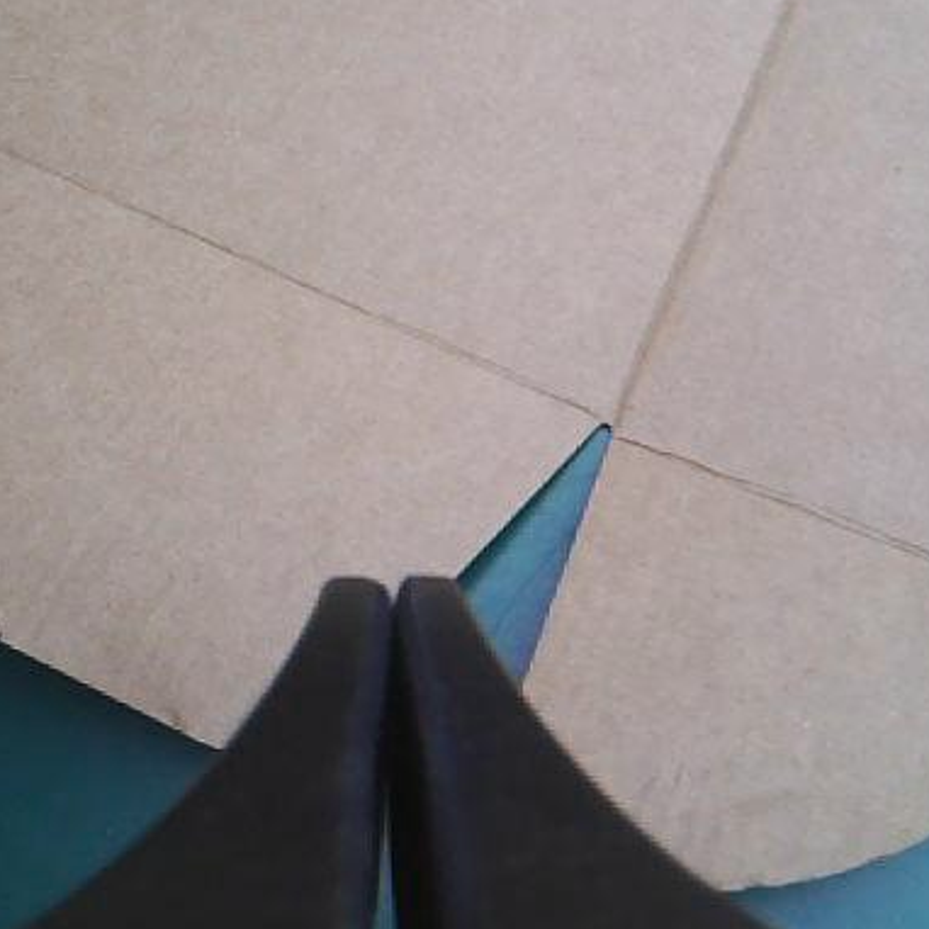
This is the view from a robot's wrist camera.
**How far sideways must you move the gripper to be aligned with the box @ (404, 91) in inches? Number only. Positive means right.**
+0.2

**Along the line the hand is pointing, how far ahead of the fingertips does the box @ (404, 91) lie in inches? Number only.**
7.7

**Compute the up-down displacement of the box @ (404, 91) from the gripper's pointing axis in the gripper's own frame. Measure in inches. Number only. Count down as positive.**
-1.1

